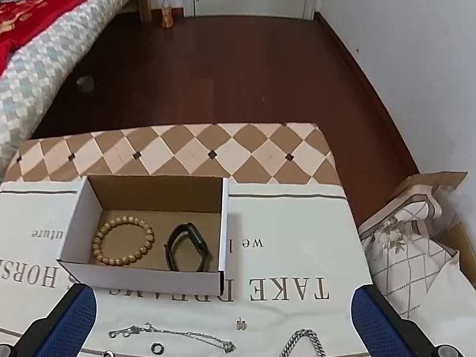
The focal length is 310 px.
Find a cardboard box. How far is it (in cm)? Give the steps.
Location: (168, 202)
Edges: (141, 290), (146, 175)
Size in pixels = √((146 - 141)² + (290 - 175)²) = 115 px
Physical size ≈ 13.7 cm
Depth = focal length · physical size / size in pixels = 310 · 13.7 / 115 = 36.9 cm
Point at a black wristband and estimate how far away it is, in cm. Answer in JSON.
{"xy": [184, 229], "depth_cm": 38.0}
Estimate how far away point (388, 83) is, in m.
1.12
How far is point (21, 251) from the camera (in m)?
0.37
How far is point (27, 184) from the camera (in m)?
0.44
